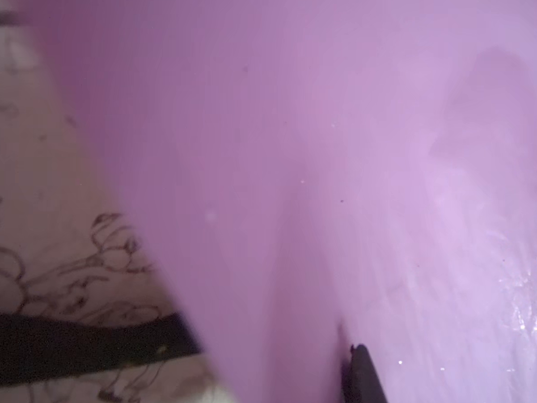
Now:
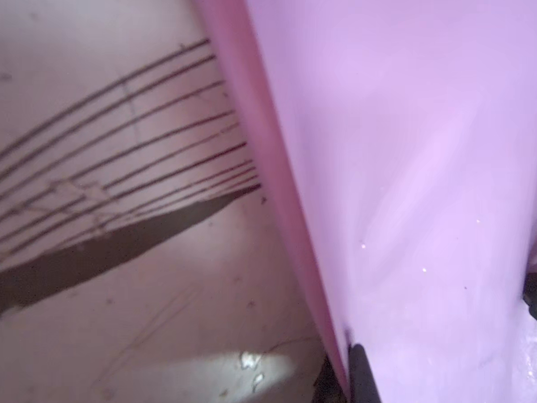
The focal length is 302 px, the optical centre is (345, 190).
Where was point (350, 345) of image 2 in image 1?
on the gripper
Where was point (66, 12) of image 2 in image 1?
out of view
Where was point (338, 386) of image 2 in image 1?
on the gripper
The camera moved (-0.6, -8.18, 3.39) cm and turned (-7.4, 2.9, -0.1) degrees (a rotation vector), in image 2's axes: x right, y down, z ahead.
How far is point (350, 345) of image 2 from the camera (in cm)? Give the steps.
In image 1: it moves with the camera, so can't triangulate
Depth ≈ 9.1 cm
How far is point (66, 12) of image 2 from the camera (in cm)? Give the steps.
In image 1: out of view, so can't triangulate
Depth ≈ 5.2 cm
